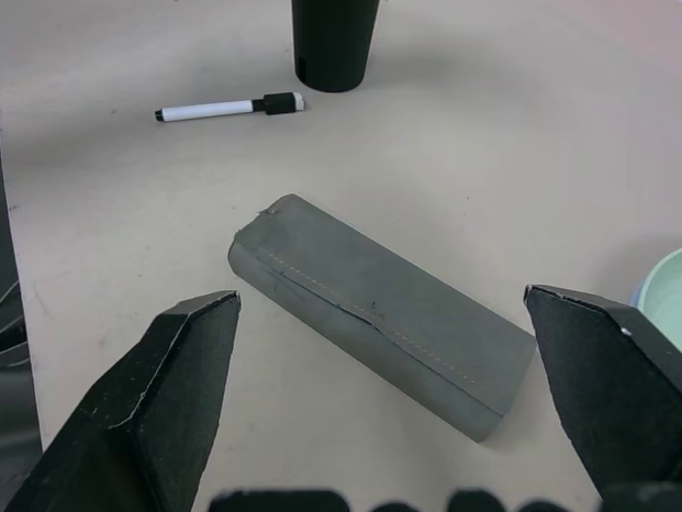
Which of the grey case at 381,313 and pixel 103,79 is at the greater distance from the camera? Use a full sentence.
Between the grey case at 381,313 and pixel 103,79, the greater distance from the camera belongs to pixel 103,79.

